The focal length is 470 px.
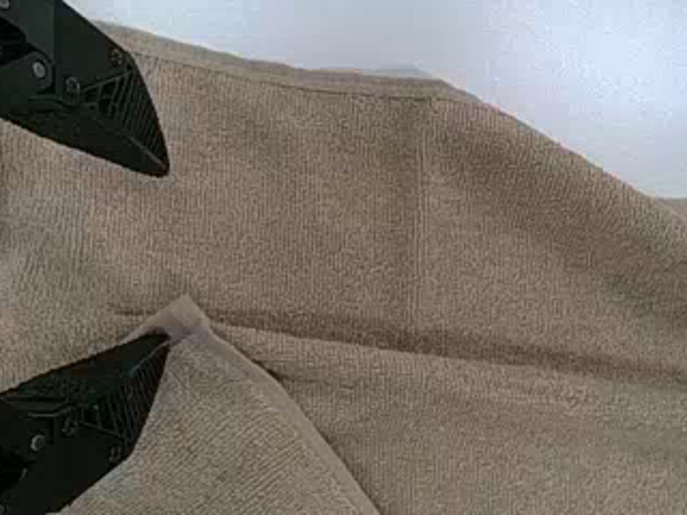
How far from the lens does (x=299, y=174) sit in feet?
0.762

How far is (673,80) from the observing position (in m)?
0.243

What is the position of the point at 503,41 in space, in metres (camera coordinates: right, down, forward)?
(0.079, -0.107, 0.230)

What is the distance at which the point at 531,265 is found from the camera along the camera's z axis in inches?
9.40

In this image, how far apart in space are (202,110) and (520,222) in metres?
0.167

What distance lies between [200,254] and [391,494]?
146 millimetres

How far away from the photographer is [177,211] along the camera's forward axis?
0.691 feet

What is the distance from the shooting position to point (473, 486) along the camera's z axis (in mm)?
230

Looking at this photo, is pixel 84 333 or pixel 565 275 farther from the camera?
pixel 565 275

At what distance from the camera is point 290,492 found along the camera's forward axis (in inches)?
8.64

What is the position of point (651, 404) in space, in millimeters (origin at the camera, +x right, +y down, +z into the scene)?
(156, 75, 236)

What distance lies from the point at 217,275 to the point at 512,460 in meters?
0.171

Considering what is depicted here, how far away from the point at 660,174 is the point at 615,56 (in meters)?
0.065

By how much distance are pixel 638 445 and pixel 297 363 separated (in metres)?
0.180

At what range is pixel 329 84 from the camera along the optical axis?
23.5 centimetres

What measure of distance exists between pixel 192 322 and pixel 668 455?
0.246 m

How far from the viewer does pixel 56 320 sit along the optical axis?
20.4 cm

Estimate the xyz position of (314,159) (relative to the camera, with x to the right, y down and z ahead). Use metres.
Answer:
(-0.015, -0.050, 0.236)

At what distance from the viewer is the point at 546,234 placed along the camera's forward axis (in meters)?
0.238
